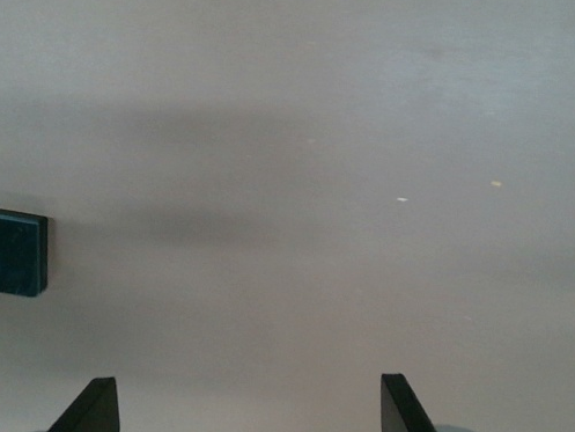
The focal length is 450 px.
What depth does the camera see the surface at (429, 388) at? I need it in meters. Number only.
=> 0.455
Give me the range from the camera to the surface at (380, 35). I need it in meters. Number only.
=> 0.376
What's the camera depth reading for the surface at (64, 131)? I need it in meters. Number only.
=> 0.416
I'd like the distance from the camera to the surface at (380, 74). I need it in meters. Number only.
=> 0.384
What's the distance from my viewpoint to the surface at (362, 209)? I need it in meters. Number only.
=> 0.414
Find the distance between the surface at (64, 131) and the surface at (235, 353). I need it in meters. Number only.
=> 0.275
